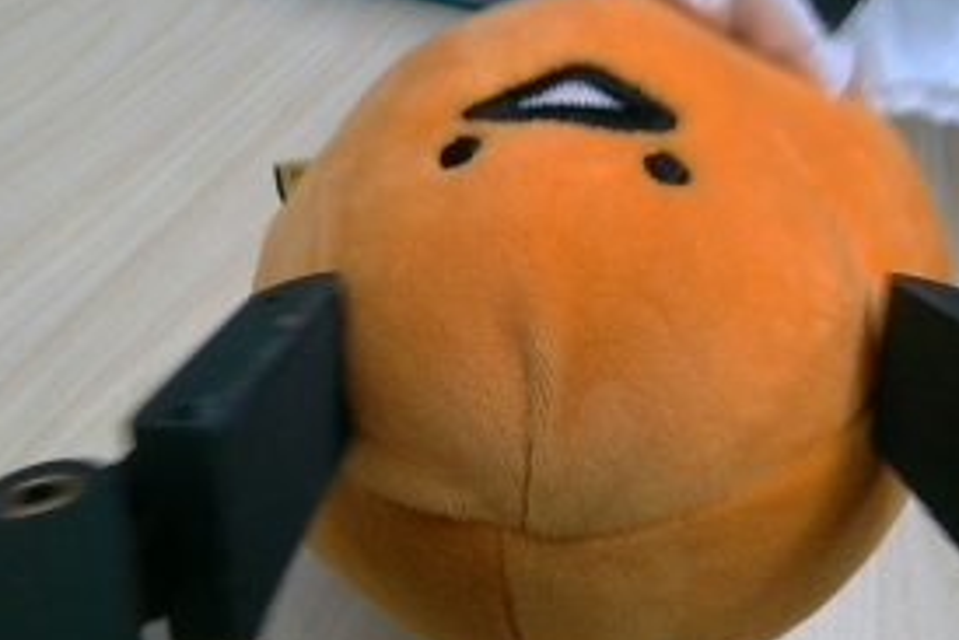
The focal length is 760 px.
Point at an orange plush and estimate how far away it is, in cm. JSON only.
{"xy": [610, 222], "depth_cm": 8.4}
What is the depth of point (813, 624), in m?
0.16
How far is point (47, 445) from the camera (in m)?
0.17
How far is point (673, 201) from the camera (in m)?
0.09
